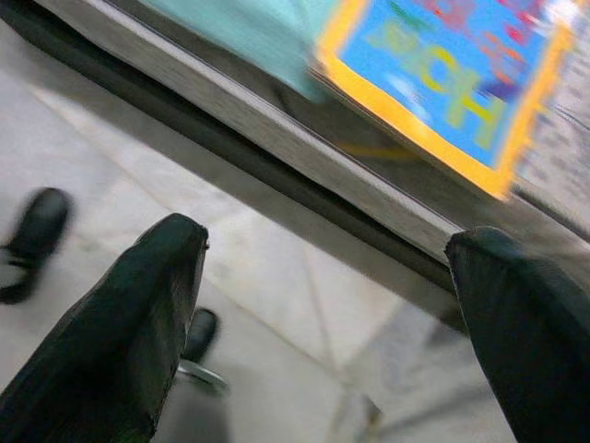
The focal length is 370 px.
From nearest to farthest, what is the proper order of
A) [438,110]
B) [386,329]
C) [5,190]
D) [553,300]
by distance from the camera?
[553,300]
[438,110]
[5,190]
[386,329]

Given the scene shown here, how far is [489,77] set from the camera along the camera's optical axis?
26.6cm

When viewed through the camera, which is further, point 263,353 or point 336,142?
point 263,353

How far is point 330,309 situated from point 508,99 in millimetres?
514

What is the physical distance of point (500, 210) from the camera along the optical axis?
0.286m

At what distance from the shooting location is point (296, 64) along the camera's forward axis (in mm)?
246

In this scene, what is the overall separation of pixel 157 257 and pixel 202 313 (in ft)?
2.023

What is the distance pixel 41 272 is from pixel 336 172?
55.2cm

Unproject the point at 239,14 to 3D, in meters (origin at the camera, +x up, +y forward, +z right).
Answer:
(0.131, 0.237, -0.036)

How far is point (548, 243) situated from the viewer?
0.296 m

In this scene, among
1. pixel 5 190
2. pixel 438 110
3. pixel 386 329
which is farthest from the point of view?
pixel 386 329

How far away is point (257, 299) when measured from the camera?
26.54 inches

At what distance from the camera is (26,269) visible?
604 mm

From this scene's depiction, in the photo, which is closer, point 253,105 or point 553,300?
point 553,300

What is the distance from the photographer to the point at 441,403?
2.483ft

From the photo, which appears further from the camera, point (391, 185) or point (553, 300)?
point (391, 185)

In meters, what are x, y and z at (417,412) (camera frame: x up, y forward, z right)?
(-0.385, 0.748, 0.245)

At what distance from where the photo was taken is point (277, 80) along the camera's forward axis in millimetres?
267

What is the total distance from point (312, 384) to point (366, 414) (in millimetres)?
130

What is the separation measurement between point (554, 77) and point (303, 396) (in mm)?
631

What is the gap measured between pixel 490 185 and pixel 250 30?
0.654 feet

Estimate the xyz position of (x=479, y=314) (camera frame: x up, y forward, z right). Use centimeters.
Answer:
(-2.2, 8.7, 4.3)

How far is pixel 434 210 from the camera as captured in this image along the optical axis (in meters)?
0.296
